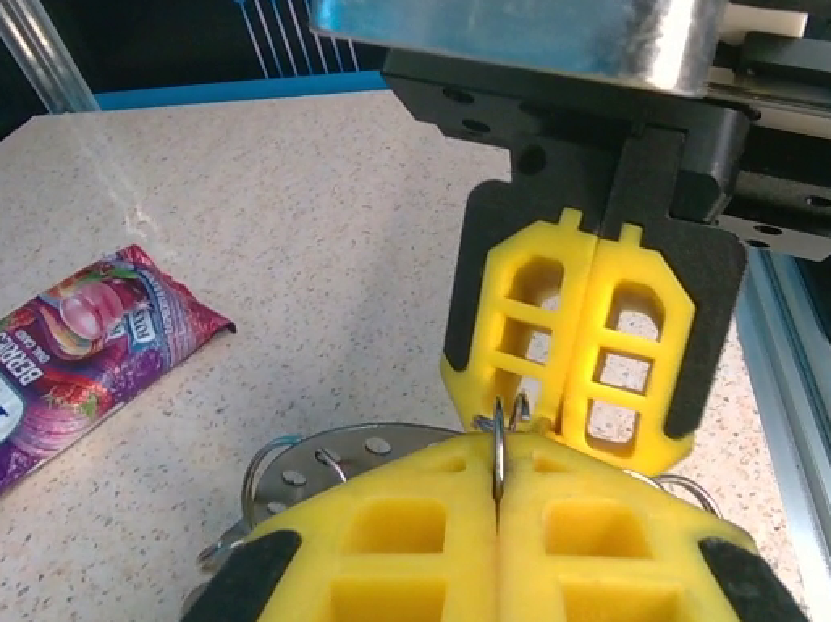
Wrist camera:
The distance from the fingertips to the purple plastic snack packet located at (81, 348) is thirty-six centimetres.
